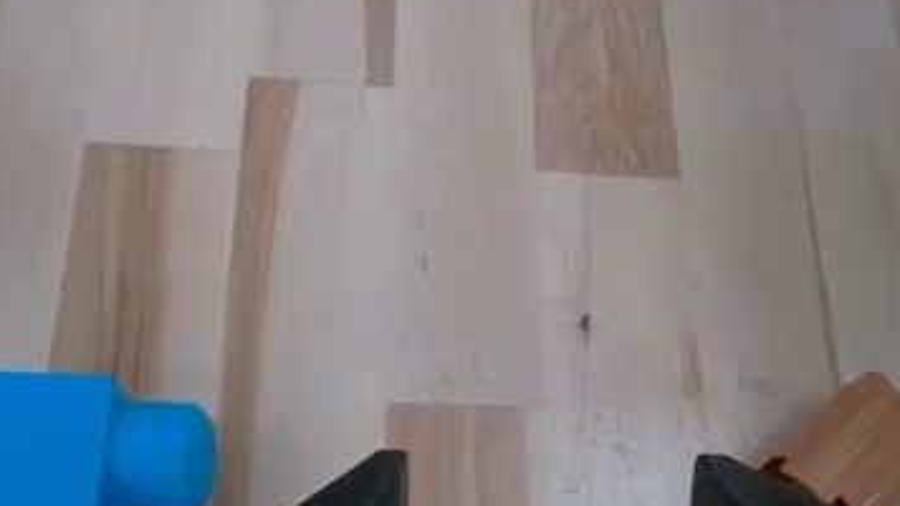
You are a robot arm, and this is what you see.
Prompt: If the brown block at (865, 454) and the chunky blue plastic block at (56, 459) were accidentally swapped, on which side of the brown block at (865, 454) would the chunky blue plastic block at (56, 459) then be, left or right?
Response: Right

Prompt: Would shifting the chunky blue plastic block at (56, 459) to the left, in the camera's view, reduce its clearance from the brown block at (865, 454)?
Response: No

